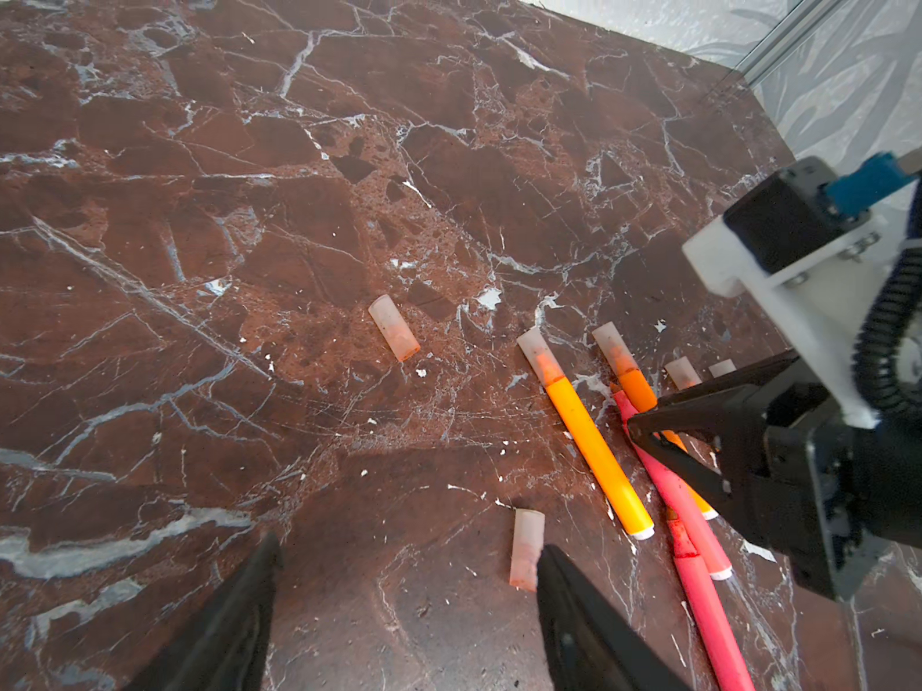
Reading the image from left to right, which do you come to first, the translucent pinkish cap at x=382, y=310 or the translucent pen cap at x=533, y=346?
the translucent pinkish cap
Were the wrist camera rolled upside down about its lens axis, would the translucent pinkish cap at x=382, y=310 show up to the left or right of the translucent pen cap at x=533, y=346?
right
